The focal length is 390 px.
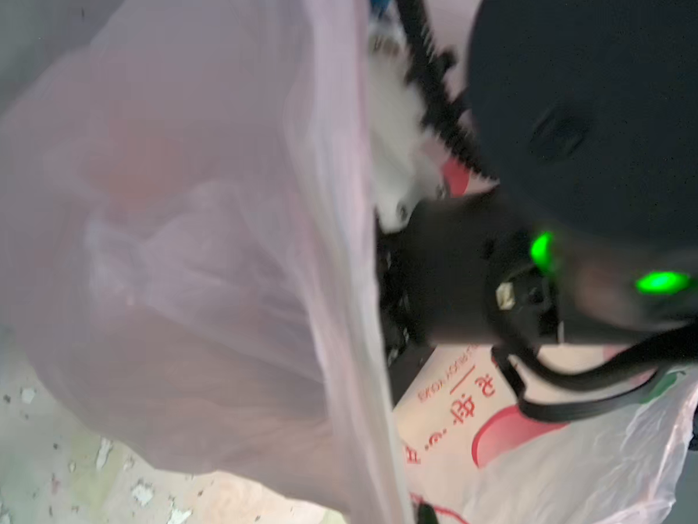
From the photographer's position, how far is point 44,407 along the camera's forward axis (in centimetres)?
24.1

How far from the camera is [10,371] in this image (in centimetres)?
23.9

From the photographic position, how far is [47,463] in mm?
239

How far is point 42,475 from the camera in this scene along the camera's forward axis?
0.237 meters

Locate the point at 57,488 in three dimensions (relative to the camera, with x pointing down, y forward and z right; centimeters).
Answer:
(11.7, 23.8, -15.7)

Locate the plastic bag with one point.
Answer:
[206, 277]

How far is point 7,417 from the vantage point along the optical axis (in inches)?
9.31

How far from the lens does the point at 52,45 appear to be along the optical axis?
258 mm

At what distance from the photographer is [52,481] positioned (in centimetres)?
23.8

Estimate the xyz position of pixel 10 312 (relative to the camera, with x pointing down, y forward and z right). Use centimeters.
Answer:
(2.5, 23.6, -17.2)

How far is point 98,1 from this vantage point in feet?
0.873
